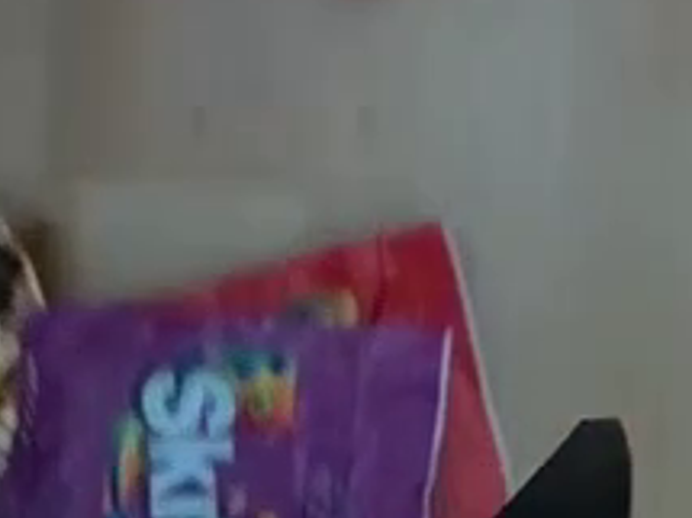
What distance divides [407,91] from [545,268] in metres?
0.041

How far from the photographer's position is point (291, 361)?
0.186 meters

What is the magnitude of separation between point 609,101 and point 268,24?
63 mm

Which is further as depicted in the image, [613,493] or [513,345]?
[513,345]

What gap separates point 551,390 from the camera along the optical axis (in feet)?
0.621

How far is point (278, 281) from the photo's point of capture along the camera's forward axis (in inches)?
7.62

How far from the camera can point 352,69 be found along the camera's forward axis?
19.4 centimetres

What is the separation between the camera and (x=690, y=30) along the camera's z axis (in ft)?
0.610

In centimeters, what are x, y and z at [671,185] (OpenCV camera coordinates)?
(6.0, -1.4, 18.6)

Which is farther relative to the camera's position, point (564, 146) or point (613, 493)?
point (564, 146)

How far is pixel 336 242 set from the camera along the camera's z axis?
0.639 ft

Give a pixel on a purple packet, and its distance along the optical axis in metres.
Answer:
[210,513], 0.180 metres

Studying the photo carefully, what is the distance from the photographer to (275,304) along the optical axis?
19.2cm

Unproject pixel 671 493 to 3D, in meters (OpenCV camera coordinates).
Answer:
(0.060, 0.044, 0.186)

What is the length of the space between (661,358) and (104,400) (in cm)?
9.7

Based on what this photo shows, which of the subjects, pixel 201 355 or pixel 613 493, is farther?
pixel 201 355

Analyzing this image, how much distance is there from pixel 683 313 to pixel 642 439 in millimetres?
24

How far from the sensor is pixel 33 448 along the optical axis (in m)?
0.185
